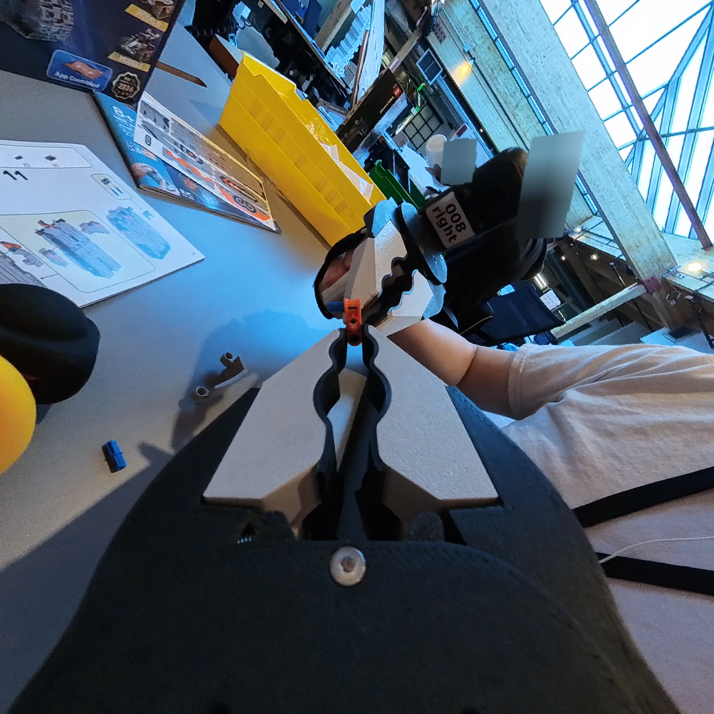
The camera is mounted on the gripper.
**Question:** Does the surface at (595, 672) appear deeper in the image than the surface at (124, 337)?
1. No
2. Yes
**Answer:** 1

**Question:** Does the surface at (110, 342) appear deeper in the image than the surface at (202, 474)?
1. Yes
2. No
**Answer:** 1

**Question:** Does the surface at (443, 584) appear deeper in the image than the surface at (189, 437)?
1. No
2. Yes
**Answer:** 1

